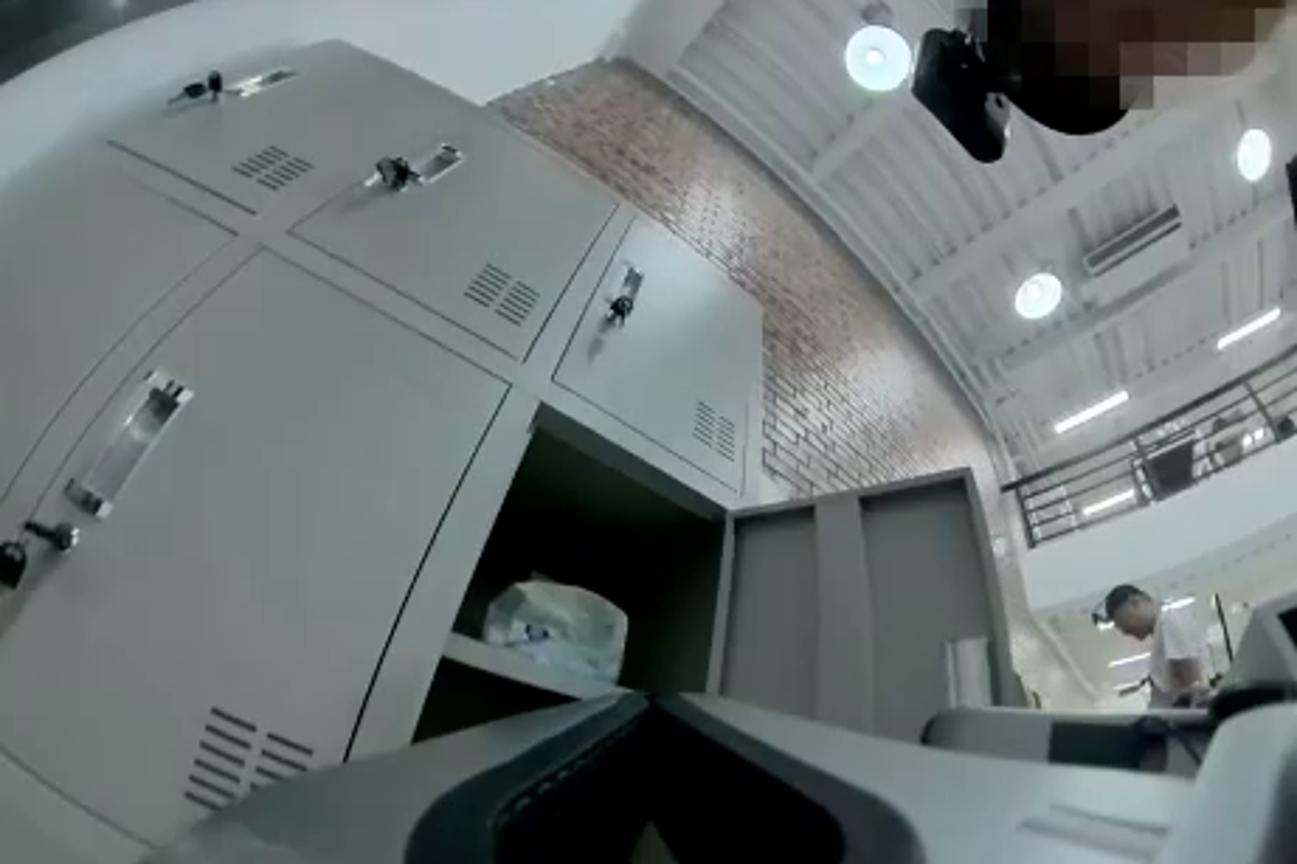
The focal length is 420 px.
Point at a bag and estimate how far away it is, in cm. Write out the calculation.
Location: (558, 631)
Opposite edges: (489, 601), (623, 645)
Size in pixels = √((623 − 489)² + (645 − 601)²) = 141 px
Physical size ≈ 13.5 cm
Depth = focal length × physical size / size in pixels = 420 × 13.5 / 141 = 40.2 cm
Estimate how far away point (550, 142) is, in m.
1.349
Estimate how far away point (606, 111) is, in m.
1.755
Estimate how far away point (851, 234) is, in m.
3.260
